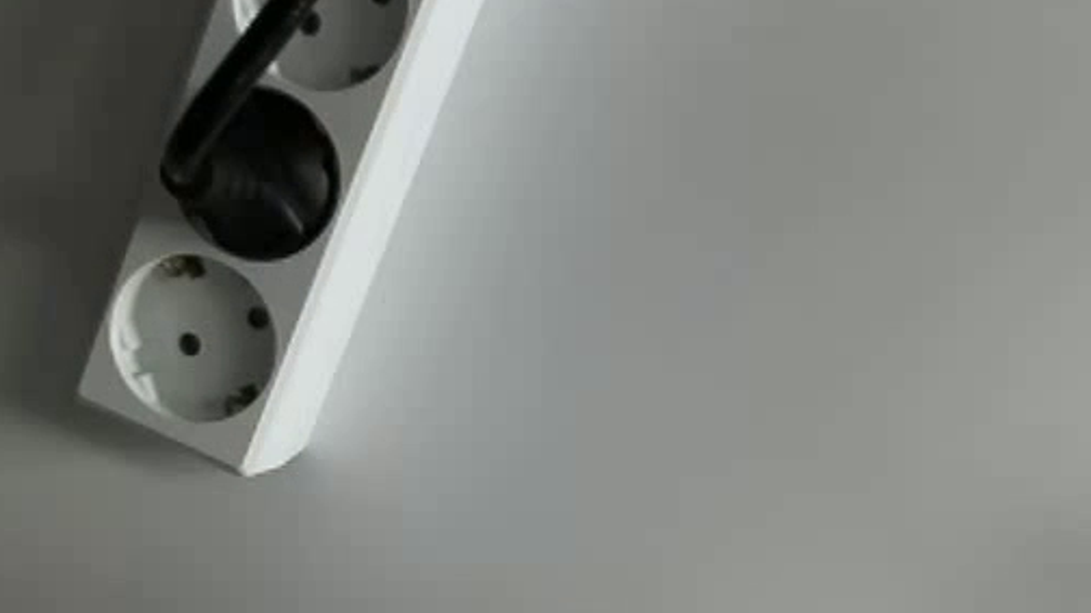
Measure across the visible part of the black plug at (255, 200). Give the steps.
Real span ≈ 3.8 cm
Opposite edges: (218, 246), (321, 121)
Apparent span = √((321 − 218)² + (246 − 121)²) = 162 px
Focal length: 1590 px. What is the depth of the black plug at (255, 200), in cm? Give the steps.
Depth = focal length × real span ÷ apparent span = 1590 × 3.8 ÷ 162 = 37.3 cm
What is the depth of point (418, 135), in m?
0.39
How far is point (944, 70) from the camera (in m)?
0.39
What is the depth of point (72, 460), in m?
0.42
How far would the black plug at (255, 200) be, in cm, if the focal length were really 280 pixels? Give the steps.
Depth = focal length × real span ÷ apparent span = 280 × 3.8 ÷ 162 = 6.6 cm
